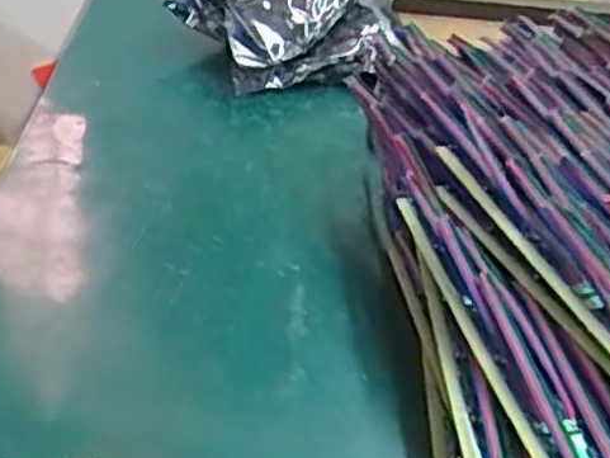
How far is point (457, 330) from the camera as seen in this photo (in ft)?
1.136

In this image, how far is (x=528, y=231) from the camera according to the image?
35.0cm

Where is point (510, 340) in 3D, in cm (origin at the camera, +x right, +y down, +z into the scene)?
(7.8, 4.3, 32.6)

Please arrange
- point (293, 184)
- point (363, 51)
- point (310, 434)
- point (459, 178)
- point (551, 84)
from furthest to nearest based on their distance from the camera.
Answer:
point (363, 51) > point (293, 184) > point (551, 84) > point (459, 178) > point (310, 434)

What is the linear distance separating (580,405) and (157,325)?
0.185 metres

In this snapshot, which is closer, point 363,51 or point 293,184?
point 293,184

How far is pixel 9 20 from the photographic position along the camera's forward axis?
4.938 feet

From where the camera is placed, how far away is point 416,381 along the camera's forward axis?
0.372 m

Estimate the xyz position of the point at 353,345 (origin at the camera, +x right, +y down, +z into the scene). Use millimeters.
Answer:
(22, 55, 388)

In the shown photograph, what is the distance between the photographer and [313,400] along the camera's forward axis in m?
0.359

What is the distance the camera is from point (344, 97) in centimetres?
57.2

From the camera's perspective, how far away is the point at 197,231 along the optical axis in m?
0.437

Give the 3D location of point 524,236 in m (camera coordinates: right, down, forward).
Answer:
(0.090, 0.003, 0.352)

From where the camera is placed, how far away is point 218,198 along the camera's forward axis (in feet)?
1.534

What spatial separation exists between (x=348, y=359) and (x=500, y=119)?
0.429 ft

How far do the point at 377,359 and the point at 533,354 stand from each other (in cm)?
8.1

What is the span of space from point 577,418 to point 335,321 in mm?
127

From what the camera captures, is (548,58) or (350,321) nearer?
(350,321)

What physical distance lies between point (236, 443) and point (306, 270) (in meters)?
0.118

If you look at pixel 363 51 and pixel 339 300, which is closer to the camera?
pixel 339 300

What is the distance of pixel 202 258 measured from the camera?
41.9 cm

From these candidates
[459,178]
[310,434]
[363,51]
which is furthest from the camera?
[363,51]

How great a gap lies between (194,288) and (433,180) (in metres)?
0.127
